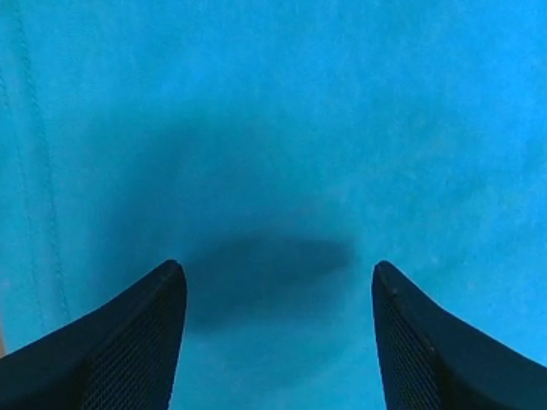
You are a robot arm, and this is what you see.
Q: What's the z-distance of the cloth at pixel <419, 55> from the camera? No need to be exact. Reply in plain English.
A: The scene depth at the cloth at pixel <419, 55> is 14 centimeters.
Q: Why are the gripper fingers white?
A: The gripper fingers aren't white; they are black.
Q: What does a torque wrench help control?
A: How tightly a fastener is turned
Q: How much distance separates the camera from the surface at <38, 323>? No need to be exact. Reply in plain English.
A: The surface at <38, 323> appears at a camera distance of 16 centimeters.
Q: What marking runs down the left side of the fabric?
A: Lines of stitching run down the left side of the fabric.
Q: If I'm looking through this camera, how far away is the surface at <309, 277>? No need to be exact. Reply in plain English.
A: The distance from the camera to the surface at <309, 277> is 16 centimeters.
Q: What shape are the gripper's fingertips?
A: They are tapered, narrowing to rounded tips.
